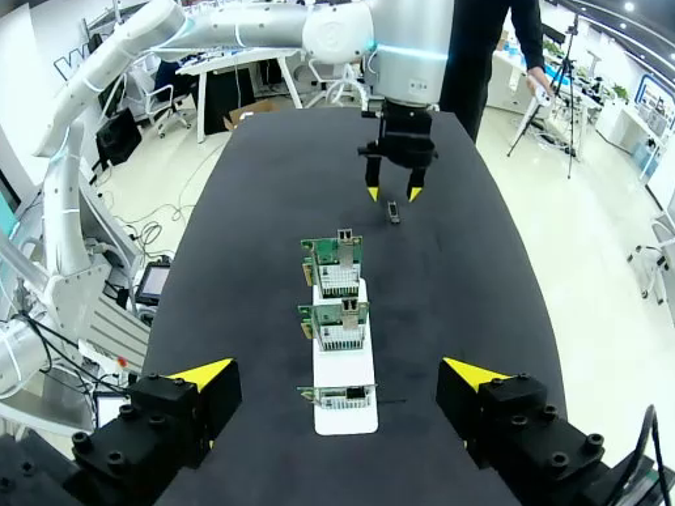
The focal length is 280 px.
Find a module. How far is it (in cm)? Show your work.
Position in the image: (332, 259)
Edges: (302, 263), (360, 263)
Apparent size = 360 - 302 = 58 px
Actual size ≈ 6.7 cm
Distance = focal length · actual size / apparent size = 280 · 6.7 / 58 = 32.3 cm
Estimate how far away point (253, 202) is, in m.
0.533
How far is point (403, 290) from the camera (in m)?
0.417
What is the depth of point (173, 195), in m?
1.705
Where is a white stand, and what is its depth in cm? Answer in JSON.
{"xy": [342, 368], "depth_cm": 35.3}
